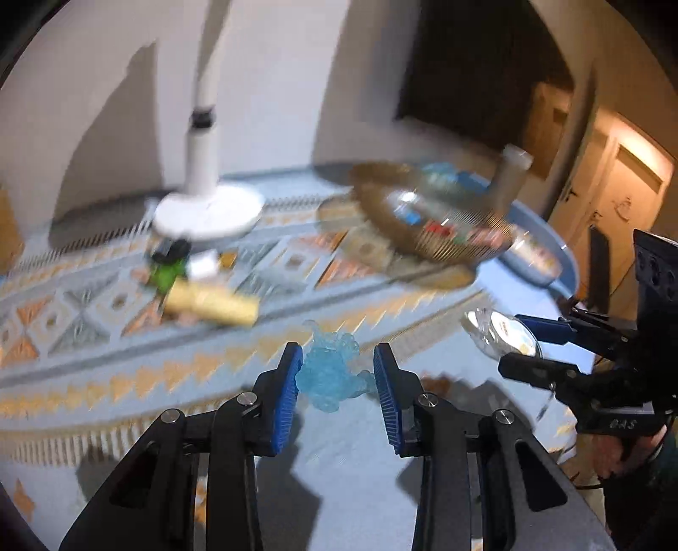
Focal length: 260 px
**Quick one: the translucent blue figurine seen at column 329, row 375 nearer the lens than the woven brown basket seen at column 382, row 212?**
Yes

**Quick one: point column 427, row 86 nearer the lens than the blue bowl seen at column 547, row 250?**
Yes

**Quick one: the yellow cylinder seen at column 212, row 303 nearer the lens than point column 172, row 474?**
No

